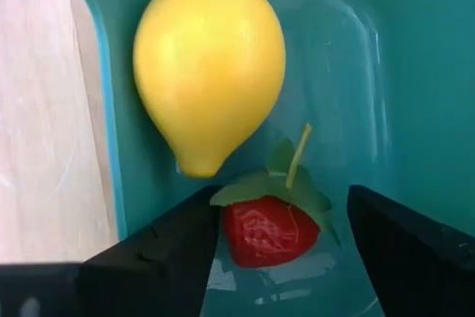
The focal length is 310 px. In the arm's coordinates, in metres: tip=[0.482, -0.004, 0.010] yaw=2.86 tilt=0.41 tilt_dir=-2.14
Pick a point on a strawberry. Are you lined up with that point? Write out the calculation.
Strawberry: at (268, 231)
Where the gripper would land: (286, 201)
Error right in the picture ≈ -0.008 m
Error up in the picture ≈ -0.008 m
Picture right, in the arm's axes = (cos(yaw), sin(yaw)) = (cos(2.86), sin(2.86)) = (-0.961, 0.278)
Picture up, in the arm's axes = (-sin(yaw), cos(yaw)) = (-0.278, -0.961)
Move = error right × picture right + error up × picture up = -0.008 × (-0.961, 0.278) + (-0.008) × (-0.278, -0.961) = (0.010, 0.005) m
New position = tip + move = (0.482, -0.004) + (0.010, 0.005) = (0.492, 0.001) m
Length of the move = √(0.010² + 0.005²) = 0.011 m
Lined up (within 0.02 m)? 0.011 < 0.02, so yes
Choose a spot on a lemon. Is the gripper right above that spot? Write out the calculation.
Lemon: at (210, 68)
Where the gripper would land: (286, 201)
Error right in the picture ≈ -0.026 m
Error up in the picture ≈ 0.038 m
Picture right, in the arm's axes = (cos(yaw), sin(yaw)) = (cos(2.86), sin(2.86)) = (-0.961, 0.278)
Picture up, in the arm's axes = (-sin(yaw), cos(yaw)) = (-0.278, -0.961)
Move = error right × picture right + error up × picture up = -0.026 × (-0.961, 0.278) + 0.038 × (-0.278, -0.961) = (0.014, -0.044) m
New position = tip + move = (0.482, -0.004) + (0.014, -0.044) = (0.496, -0.048) m
Length of the move = √(0.014² + (-0.044)²) = 0.046 m
Lined up (within 0.02 m)? 0.046 ≥ 0.02, so no
